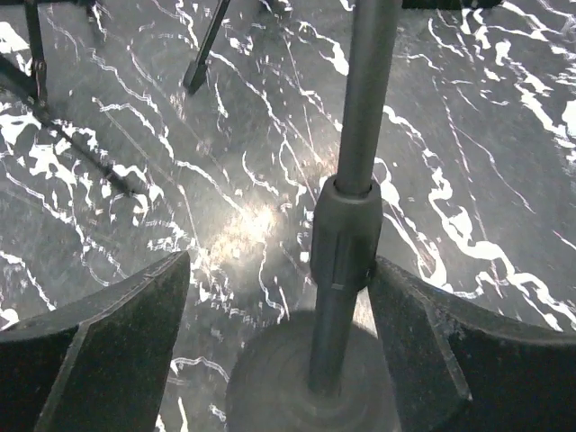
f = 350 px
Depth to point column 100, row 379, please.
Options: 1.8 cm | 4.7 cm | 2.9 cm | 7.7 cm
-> 7.7 cm
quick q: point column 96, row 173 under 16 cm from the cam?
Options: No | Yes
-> No
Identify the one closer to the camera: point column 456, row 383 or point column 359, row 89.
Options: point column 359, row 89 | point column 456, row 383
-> point column 456, row 383
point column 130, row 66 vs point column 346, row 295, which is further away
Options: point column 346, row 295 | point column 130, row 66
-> point column 130, row 66
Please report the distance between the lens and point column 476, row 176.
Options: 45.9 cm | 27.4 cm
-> 27.4 cm
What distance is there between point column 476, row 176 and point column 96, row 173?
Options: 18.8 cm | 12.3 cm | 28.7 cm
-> 28.7 cm
